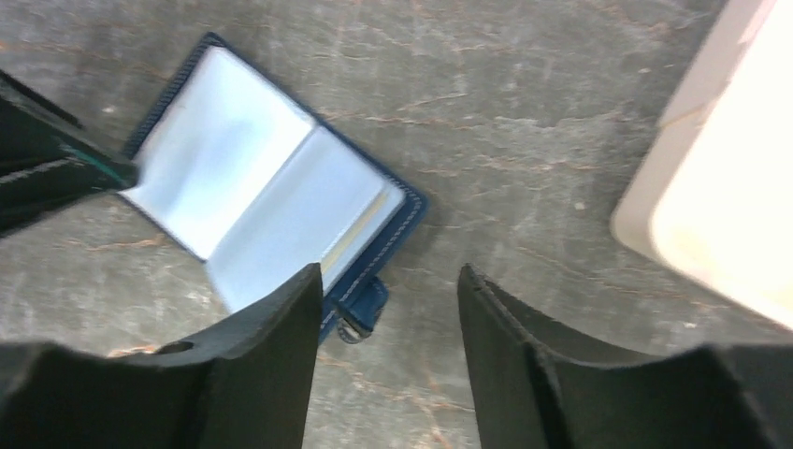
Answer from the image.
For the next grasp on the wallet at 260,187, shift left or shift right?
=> left
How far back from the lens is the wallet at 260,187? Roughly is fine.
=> 21 centimetres
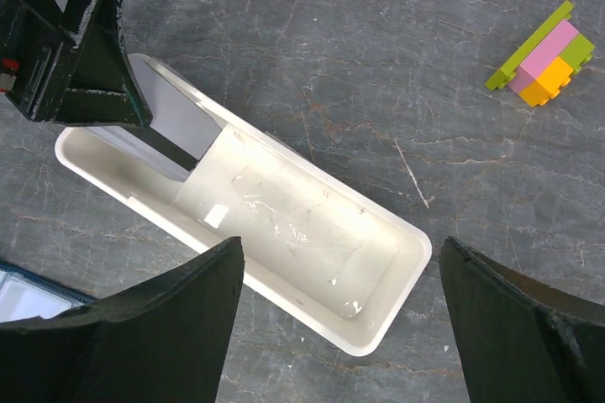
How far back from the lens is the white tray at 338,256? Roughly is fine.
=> 31 centimetres
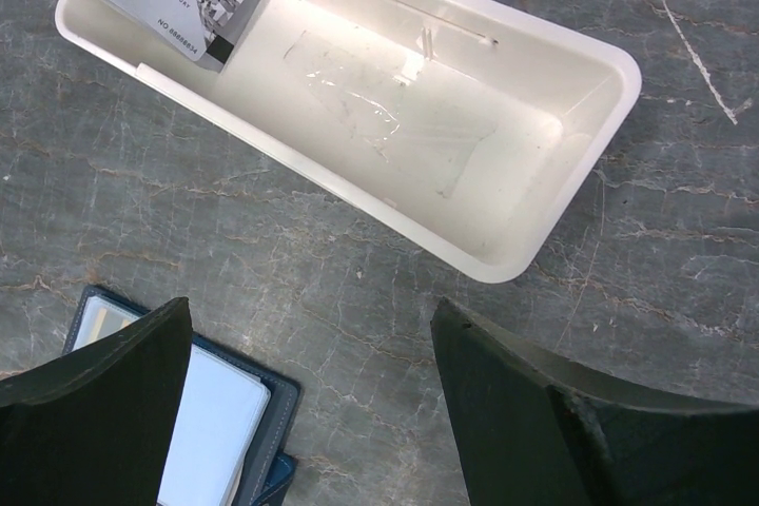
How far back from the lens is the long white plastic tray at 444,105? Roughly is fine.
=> 24 centimetres
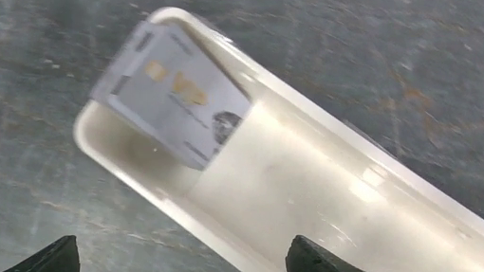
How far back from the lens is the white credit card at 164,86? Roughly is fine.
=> 24 centimetres
